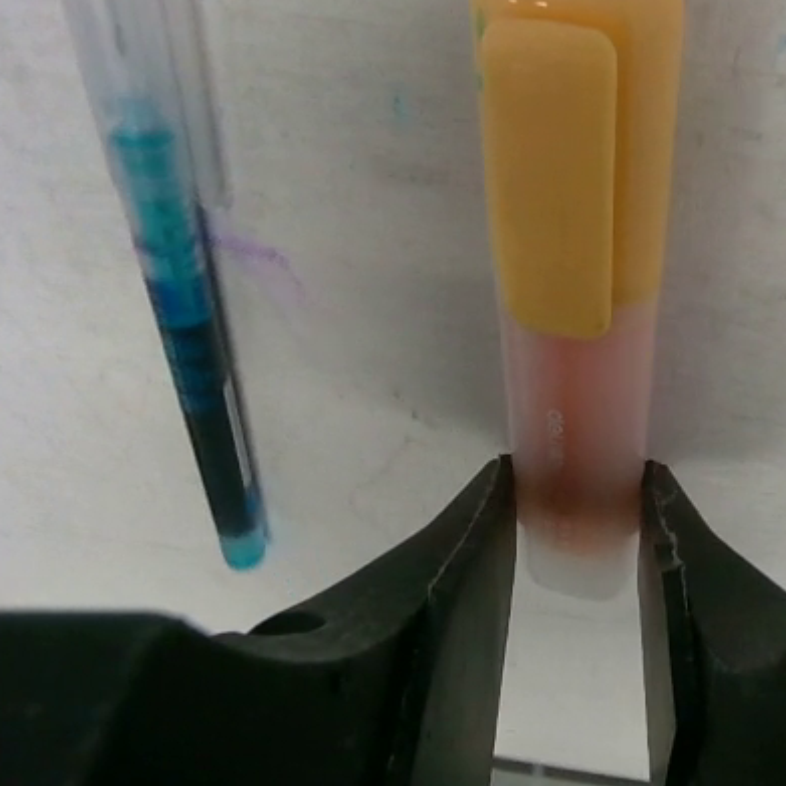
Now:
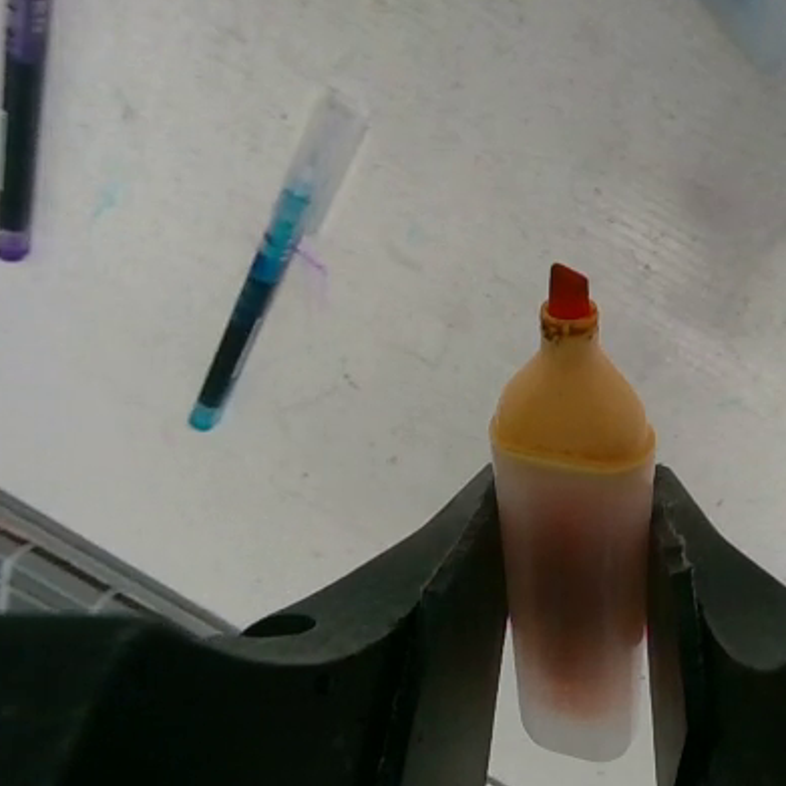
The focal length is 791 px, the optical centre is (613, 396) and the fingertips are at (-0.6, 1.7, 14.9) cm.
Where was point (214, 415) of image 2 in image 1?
[256, 539]
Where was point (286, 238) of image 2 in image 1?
[179, 228]
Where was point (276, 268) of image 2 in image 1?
[197, 292]
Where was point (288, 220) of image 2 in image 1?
[157, 193]
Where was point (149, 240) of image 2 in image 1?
[1, 327]
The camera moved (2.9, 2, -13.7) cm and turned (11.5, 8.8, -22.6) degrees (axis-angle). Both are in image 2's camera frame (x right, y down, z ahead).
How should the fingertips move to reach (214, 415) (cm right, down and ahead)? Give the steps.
Same point in image 1: (256, 539)
Lens distortion: small
Corrected for the turn = (256, 539) rotated by (-11.5, -8.8, 22.6) degrees = (15, 530)
Disparity in x = 15 − 214 = -199 px
Pixels from centre = 15 − 613 = -598 px
Depth = (focal length × move right − pixels from centre × move ahead) ÷ disparity = (791 × 2.9 − (-598) × (-13.7)) ÷ (-199) = (2293.9 − 8192.6) ÷ (-199) = -5898.7 ÷ (-199) = 29.6 cm
Right of the camera ≈ -15.1 cm
Down from the camera ≈ 0.7 cm
From the fingertips = (right, down, depth) − fingertips = (-15.1, 0.7, 29.6) − (-0.6, 1.7, 14.9) = (-14.5, -1.0, 14.7) cm
Between the fingers? no
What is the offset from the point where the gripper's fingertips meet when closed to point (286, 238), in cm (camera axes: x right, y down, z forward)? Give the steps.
Same point in image 1: (179, 228)
Lens distortion: small
Corrected for the turn = (179, 228) rotated by (-11.5, -8.8, 22.6) degrees = (109, 193)
Disparity in x = 109 − 286 = -177 px
Pixels from centre = 109 − 613 = -504 px
Depth = (focal length × move right − pixels from centre × move ahead) ÷ disparity = (791 × 2.9 − (-504) × (-13.7)) ÷ (-177) = (2293.9 − 6904.8) ÷ (-177) = -4610.9 ÷ (-177) = 26.1 cm
Right of the camera = (x − centre x) × depth ÷ focal length = (286 − 613) × 26.1 ÷ 791 = -10.8 cm
Down from the camera = (y − centre y) × depth ÷ focal length = (238 − 396) × 26.1 ÷ 791 = -5.2 cm
From the fingertips = (right, down, depth) − fingertips = (-10.8, -5.2, 26.1) − (-0.6, 1.7, 14.9) = (-10.2, -6.9, 11.2) cm
Between the fingers? no
